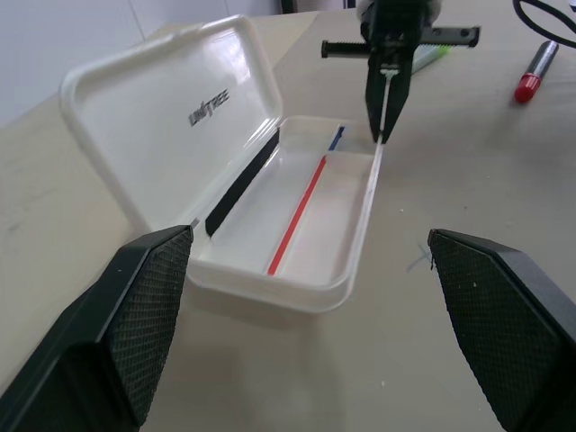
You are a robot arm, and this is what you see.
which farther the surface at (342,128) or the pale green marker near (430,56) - the pale green marker near (430,56)
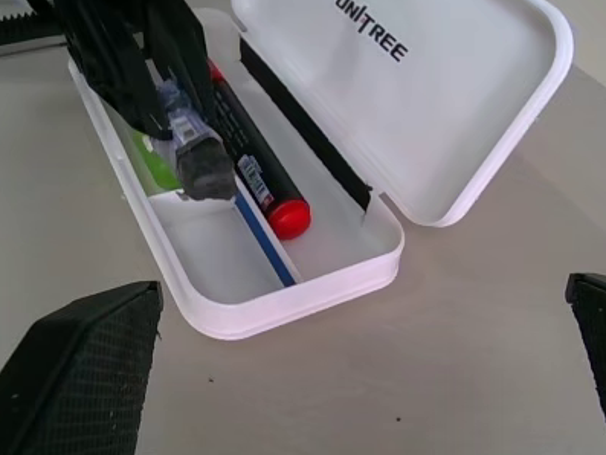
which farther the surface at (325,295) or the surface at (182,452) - the surface at (325,295)
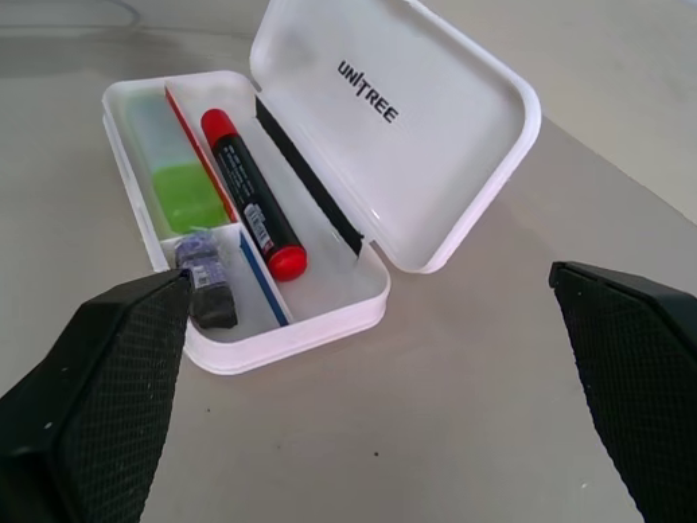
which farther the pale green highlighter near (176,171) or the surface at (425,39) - the pale green highlighter near (176,171)
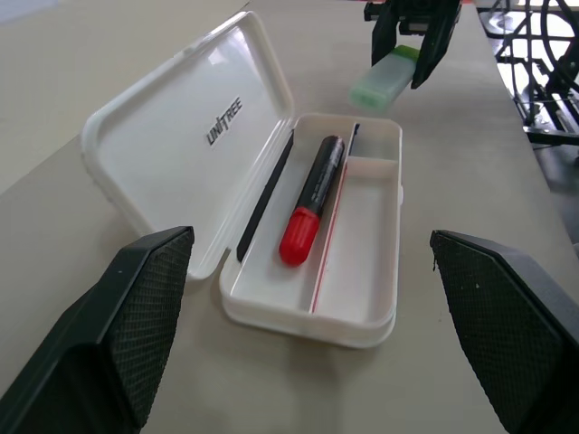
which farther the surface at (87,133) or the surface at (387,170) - the surface at (387,170)
